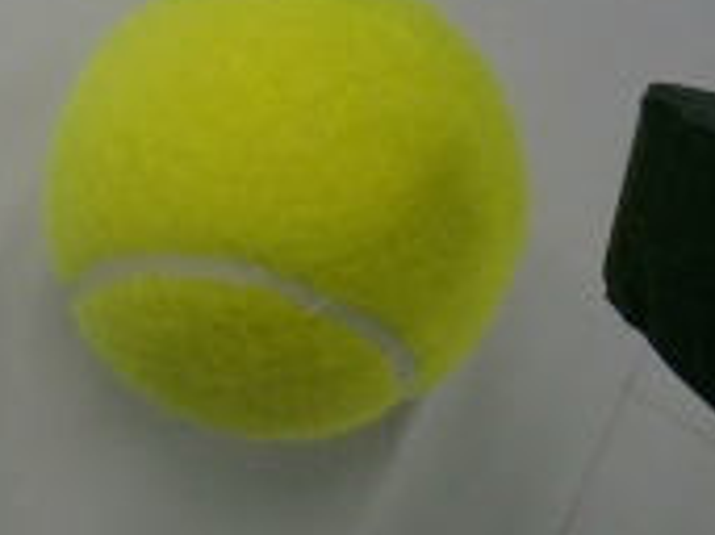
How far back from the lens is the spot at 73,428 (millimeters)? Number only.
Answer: 145
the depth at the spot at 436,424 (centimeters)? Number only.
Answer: 16.7
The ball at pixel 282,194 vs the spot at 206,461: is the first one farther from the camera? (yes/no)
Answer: No
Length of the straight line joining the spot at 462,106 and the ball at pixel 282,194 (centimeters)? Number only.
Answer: 2.6
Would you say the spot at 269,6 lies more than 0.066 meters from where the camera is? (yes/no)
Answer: Yes
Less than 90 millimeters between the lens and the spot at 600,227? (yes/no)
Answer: No
